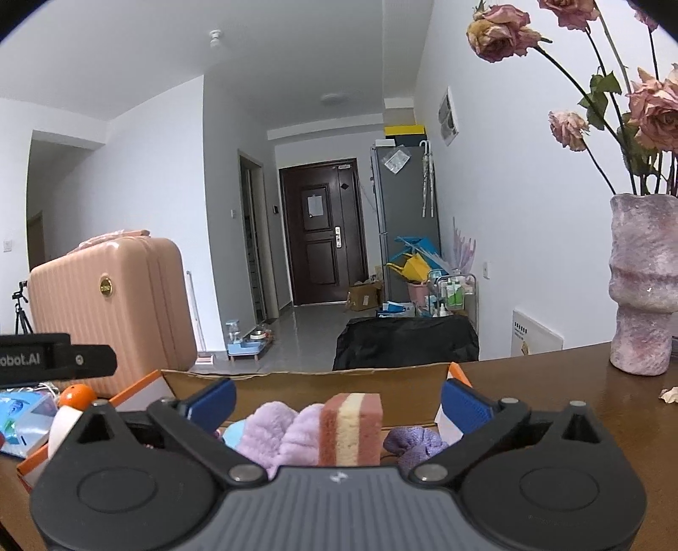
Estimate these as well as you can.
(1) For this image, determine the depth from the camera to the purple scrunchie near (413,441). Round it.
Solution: 0.2 m
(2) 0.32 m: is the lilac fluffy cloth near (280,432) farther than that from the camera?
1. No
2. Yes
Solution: 1.
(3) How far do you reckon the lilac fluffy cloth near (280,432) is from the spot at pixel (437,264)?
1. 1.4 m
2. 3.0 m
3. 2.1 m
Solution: 3.
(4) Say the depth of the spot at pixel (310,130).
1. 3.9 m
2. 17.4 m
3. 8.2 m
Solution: 1.
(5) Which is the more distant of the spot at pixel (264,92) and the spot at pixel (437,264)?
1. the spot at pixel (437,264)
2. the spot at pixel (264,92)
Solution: 2.
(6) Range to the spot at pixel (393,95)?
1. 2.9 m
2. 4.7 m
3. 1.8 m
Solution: 1.
